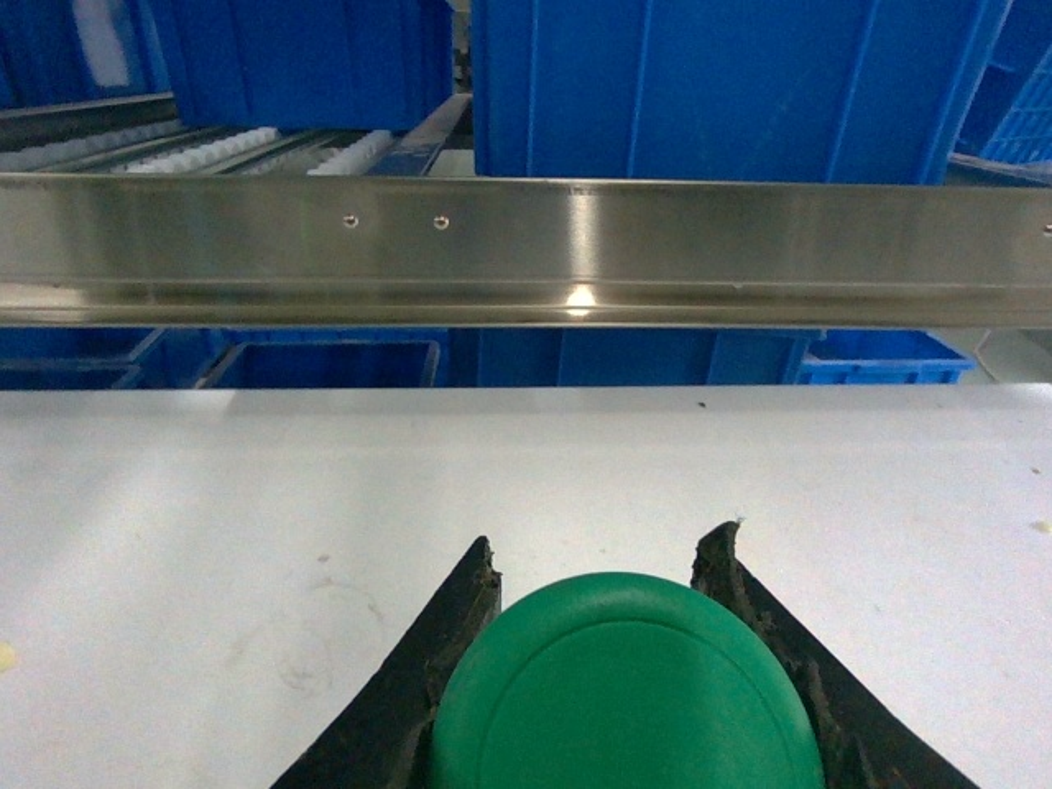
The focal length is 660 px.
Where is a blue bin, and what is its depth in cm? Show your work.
Position in the image: (845, 91)
Endpoints: (475, 92), (973, 92)
Size in the image = 973 − 475 = 498 px
Real size ≈ 31.6 cm
Distance = focal length × real size / size in the image = 660 × 31.6 / 498 = 41.9 cm
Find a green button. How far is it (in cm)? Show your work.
Position in the image: (615, 681)
Endpoints: (451, 681), (789, 681)
Size in the image = 789 − 451 = 338 px
Real size ≈ 3.5 cm
Distance = focal length × real size / size in the image = 660 × 3.5 / 338 = 6.8 cm
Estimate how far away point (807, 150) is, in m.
0.423
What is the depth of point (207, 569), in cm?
38.6
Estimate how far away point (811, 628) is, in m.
0.367
